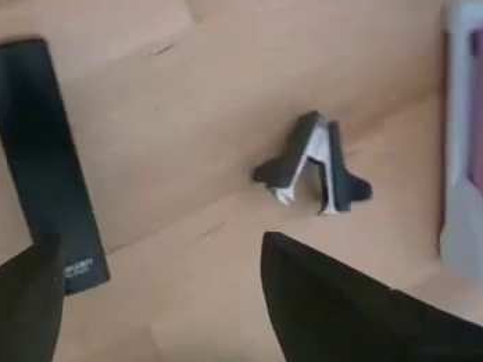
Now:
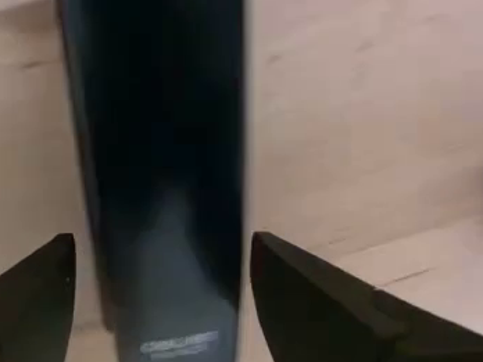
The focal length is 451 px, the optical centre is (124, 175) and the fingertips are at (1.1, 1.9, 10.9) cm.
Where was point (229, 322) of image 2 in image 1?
[98, 253]
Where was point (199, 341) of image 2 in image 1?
[83, 265]
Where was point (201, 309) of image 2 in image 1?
[83, 249]
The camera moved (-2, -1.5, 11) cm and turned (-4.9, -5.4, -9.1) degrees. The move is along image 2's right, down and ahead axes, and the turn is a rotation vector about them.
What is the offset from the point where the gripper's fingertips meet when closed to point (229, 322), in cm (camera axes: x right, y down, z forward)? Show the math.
In image 1: (98, 253)
Lens distortion: small
With the camera's turn undone = (98, 253) rotated by (4.9, 5.4, 9.1) degrees = (132, 212)
Shift in y = 212 - 322 = -110 px
Pixels from centre = 212 - 175 = 37 px
Depth = (focal length * move down - pixels from centre * move ahead) / shift = (451 * (-1.5) - 37 * 11) / (-110) = (-676.5 - 407) / (-110) = -1083.5 / (-110) = 9.8 cm
Right of the camera = (x - centre x) * depth / focal length = (229 - 124) * 9.8 / 451 = 2.3 cm
Down from the camera = (y - centre y) * depth / focal length = (322 - 175) * 9.8 / 451 = 3.2 cm
Offset = (right, down, depth) - fingertips = (2.3, 3.2, 9.8) - (1.1, 1.9, 10.9) = (1.2, 1.3, -1.1) cm
Between the fingers? yes
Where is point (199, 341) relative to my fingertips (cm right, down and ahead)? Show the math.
In image 1: (83, 265)
Lens distortion: small
With the camera's turn undone = (83, 265) rotated by (4.9, 5.4, 9.1) degrees = (115, 221)
Shift in y = 221 - 341 = -120 px
Pixels from centre = 221 - 175 = 46 px
Depth = (focal length * move down - pixels from centre * move ahead) / shift = (451 * (-1.5) - 46 * 11) / (-120) = (-676.5 - 506) / (-120) = -1182.5 / (-120) = 9.9 cm
Right of the camera = (x - centre x) * depth / focal length = (199 - 124) * 9.9 / 451 = 1.6 cm
Down from the camera = (y - centre y) * depth / focal length = (341 - 175) * 9.9 / 451 = 3.6 cm
Offset = (right, down, depth) - fingertips = (1.6, 3.6, 9.9) - (1.1, 1.9, 10.9) = (0.5, 1.7, -1.0) cm
Between the fingers? maybe
